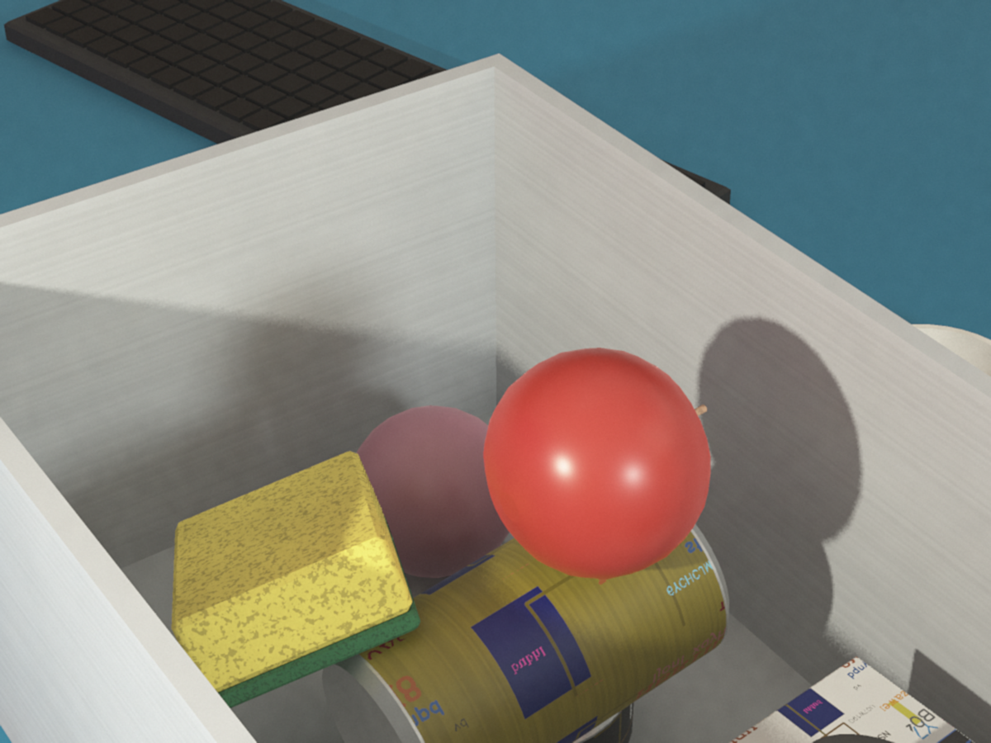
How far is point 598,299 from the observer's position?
2.389ft

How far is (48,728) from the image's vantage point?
61.7cm

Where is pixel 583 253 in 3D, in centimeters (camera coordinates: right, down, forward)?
(3.4, -4.5, 72.6)

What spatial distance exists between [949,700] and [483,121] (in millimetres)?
283

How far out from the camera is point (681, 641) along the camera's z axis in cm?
60.7

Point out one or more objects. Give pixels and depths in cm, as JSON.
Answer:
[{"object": "ball", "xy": [433, 489], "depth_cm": 70.2}]

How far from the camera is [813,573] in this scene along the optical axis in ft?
2.20

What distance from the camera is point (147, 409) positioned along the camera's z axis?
2.353 feet

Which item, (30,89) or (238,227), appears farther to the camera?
(30,89)

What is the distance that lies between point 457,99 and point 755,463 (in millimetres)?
183

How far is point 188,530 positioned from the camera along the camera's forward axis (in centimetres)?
64.9

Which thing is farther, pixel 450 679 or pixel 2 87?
pixel 2 87

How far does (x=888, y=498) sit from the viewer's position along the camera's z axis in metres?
0.62

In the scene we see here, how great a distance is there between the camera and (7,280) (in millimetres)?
652

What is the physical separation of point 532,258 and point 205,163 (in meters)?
0.15

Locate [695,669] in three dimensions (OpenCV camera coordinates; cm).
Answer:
(7.4, 11.1, 70.4)

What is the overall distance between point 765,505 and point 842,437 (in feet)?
0.20

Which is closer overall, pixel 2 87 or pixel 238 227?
pixel 238 227
